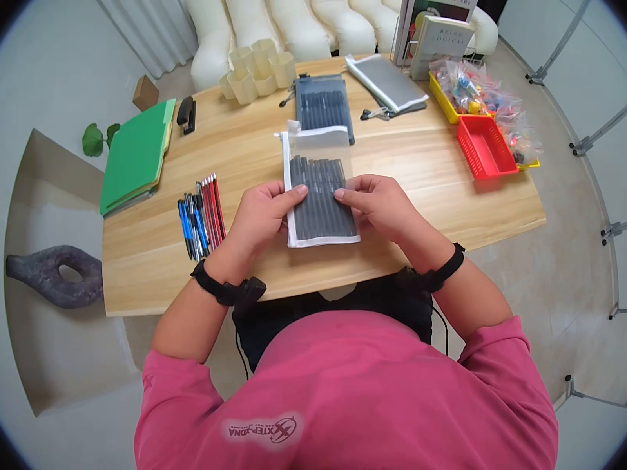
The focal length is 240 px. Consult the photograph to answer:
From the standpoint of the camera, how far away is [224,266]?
32.5 centimetres

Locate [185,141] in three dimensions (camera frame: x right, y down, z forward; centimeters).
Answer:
(-33.0, -23.9, 52.4)

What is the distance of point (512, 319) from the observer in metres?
0.257

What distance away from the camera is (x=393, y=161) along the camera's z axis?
465 mm

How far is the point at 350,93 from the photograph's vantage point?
1.688 ft

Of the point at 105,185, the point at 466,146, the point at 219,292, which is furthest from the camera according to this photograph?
the point at 105,185

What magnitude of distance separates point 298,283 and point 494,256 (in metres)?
1.275

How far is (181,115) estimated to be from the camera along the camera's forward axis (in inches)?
19.43

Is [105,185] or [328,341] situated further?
[105,185]

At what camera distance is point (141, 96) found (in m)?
1.236

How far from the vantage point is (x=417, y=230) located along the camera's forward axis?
32.1 centimetres

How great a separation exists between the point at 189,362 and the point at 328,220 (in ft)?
1.039

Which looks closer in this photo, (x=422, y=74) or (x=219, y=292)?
(x=219, y=292)

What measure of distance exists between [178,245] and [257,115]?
1.154ft

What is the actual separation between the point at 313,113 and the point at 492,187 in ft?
1.443

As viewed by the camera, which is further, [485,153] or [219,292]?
[485,153]

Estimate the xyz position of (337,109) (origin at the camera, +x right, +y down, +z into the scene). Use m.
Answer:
(0.052, -0.279, 0.483)

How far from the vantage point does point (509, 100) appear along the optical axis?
37.0cm

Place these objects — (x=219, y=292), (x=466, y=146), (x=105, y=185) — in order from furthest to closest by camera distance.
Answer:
1. (x=105, y=185)
2. (x=466, y=146)
3. (x=219, y=292)

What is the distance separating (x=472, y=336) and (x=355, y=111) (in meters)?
0.516

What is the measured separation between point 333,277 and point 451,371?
0.830 ft

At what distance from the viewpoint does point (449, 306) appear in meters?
0.327

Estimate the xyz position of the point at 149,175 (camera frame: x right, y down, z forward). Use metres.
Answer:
(-0.398, -0.144, 0.475)
